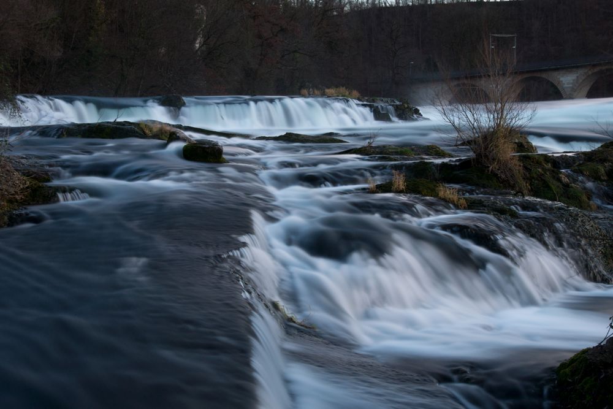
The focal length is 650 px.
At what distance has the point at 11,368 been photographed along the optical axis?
11.6 ft

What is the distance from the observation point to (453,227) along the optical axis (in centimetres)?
848

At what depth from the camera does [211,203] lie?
848 cm

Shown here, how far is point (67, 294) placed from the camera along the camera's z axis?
4.81 metres

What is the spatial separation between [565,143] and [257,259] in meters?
17.6

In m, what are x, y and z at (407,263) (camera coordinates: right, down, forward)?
(1.15, 0.67, 7.35)

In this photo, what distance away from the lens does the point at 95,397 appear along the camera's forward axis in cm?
331

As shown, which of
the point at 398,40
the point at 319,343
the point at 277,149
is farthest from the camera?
the point at 398,40

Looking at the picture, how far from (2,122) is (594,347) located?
19.4m

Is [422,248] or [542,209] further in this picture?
[542,209]

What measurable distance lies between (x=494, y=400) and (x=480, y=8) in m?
81.1

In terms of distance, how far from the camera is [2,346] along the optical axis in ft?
12.5

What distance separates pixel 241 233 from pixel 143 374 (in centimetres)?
331

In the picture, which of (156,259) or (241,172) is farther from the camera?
(241,172)

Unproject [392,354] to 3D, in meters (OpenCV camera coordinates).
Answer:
(0.70, 1.23, 5.28)

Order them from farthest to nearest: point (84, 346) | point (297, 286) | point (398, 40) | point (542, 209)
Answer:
1. point (398, 40)
2. point (542, 209)
3. point (297, 286)
4. point (84, 346)

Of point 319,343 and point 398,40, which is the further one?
point 398,40

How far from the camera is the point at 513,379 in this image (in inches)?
180

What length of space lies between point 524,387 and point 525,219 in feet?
17.2

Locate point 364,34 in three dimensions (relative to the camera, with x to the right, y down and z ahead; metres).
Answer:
(6.24, -18.29, 69.62)

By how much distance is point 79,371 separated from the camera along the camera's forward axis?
3578 millimetres

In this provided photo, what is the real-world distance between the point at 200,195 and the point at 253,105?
18602 millimetres

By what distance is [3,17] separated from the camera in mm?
21312
